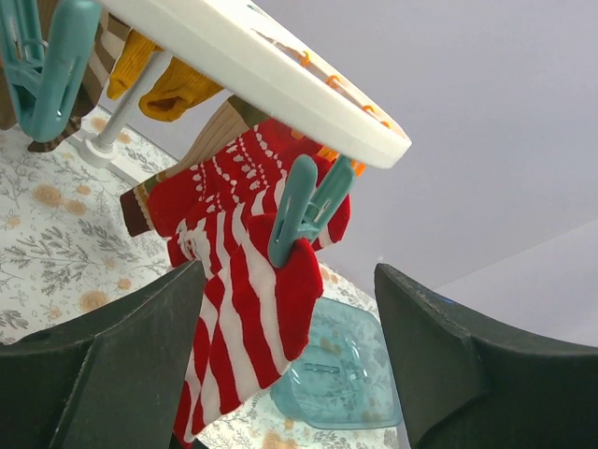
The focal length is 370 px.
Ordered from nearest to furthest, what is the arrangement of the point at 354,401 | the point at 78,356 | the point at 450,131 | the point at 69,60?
1. the point at 78,356
2. the point at 69,60
3. the point at 450,131
4. the point at 354,401

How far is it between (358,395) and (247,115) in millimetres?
670

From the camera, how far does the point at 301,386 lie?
0.713 m

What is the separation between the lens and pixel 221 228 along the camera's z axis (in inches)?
14.87

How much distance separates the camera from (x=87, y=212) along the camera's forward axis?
582mm

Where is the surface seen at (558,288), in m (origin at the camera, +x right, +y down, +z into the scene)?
(0.597, 0.136, 0.811)

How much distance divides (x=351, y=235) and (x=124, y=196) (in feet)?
1.821

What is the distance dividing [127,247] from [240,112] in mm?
323

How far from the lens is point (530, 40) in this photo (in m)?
0.612

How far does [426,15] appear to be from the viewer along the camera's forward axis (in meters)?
0.598

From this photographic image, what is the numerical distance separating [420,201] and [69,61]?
2.680ft

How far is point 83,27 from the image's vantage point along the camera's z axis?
11.6 cm

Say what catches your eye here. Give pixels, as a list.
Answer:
- teal clip [304,210]
- hanger [271,79]

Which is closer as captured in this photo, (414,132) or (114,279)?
(114,279)

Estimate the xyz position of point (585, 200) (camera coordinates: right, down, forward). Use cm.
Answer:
(65.9, -6.1, 81.1)

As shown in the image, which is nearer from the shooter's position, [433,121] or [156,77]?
[156,77]

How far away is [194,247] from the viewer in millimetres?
403

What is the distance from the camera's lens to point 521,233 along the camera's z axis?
0.888 metres
